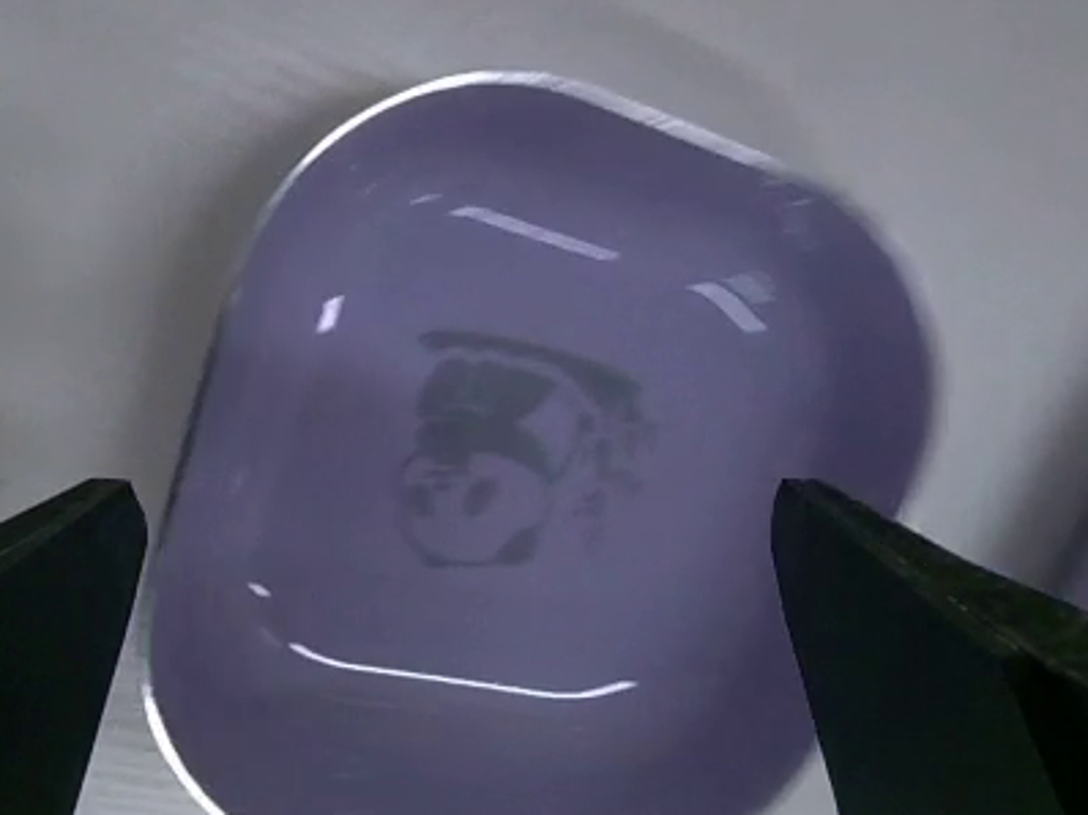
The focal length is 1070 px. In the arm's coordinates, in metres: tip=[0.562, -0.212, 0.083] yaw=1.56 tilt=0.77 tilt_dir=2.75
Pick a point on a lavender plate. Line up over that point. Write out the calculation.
Lavender plate: at (537, 340)
Where the gripper would land: (359, 416)
Gap right in the image ≈ 0.036 m
Gap up in the image ≈ 0.012 m
Image right, in the arm's axes = (cos(yaw), sin(yaw)) = (cos(1.56), sin(1.56)) = (0.011, 1.000)
Image up, in the arm's axes = (-sin(yaw), cos(yaw)) = (-1.000, 0.011)
Move = gap right × image right + gap up × image up = 0.036 × (0.011, 1.000) + 0.012 × (-1.000, 0.011) = (-0.012, 0.036) m
Goal = tip + move = (0.562, -0.212) + (-0.012, 0.036) = (0.550, -0.176) m
Distance to move = √((-0.012)² + 0.036²) = 0.038 m
Lined up already (within 0.02 m)? 0.038 ≥ 0.02, so no
